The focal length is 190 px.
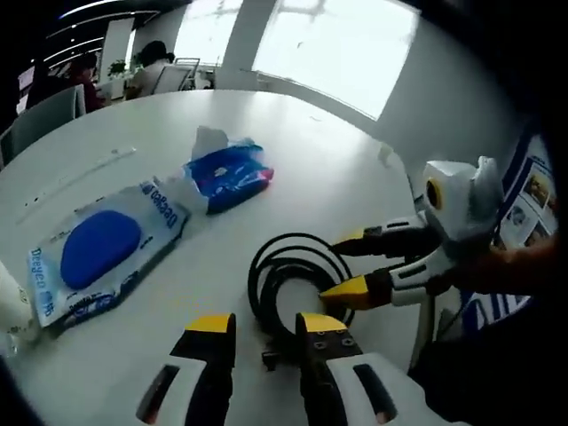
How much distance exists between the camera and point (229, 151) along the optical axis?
25.1 cm

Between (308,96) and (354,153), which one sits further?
(308,96)

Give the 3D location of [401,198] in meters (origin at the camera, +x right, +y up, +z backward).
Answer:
(0.365, 0.075, -0.453)

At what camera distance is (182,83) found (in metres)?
1.09

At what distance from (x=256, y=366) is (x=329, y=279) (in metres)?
0.12

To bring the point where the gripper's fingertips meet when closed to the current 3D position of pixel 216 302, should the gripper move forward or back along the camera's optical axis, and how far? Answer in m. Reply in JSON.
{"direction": "forward", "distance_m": 0.034}

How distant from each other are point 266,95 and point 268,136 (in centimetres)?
70.4

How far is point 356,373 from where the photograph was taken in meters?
0.05

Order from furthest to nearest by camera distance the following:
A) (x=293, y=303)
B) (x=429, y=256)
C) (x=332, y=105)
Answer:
(x=332, y=105) → (x=293, y=303) → (x=429, y=256)

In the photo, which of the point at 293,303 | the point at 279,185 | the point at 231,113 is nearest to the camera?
the point at 293,303

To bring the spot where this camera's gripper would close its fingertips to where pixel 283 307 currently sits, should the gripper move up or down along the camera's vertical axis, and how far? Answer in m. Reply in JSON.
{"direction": "down", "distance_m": 0.032}

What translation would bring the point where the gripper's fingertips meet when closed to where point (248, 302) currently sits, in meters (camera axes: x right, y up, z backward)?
(-0.023, -0.024, -0.043)

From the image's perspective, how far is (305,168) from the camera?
14.74 inches

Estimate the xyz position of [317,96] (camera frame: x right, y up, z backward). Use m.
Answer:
(0.493, 1.511, -1.814)

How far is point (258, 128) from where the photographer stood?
46.6cm

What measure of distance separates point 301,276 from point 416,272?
0.401 ft

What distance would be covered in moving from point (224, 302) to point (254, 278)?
0.120 feet

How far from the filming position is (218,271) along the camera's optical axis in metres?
0.18

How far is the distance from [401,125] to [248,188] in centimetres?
204.0

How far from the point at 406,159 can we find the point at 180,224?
2180 millimetres

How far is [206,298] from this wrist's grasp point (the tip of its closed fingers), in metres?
0.07

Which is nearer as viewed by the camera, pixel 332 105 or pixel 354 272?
pixel 354 272

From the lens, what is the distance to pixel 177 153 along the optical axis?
11.65 inches

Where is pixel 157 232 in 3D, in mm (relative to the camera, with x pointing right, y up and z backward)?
(-128, -10, -175)

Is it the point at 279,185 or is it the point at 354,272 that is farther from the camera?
the point at 279,185

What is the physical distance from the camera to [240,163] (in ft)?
0.86

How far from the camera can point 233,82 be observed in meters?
1.13
